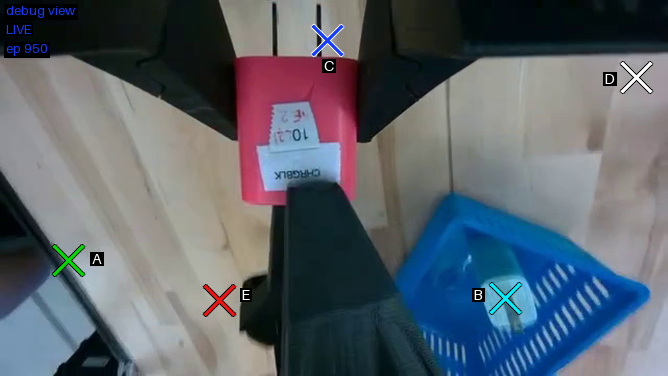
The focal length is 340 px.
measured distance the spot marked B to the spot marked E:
24 cm
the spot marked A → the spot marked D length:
46 cm
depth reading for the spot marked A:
32 cm
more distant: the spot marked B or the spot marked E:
The spot marked E
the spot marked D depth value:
17 cm
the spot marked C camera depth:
19 cm
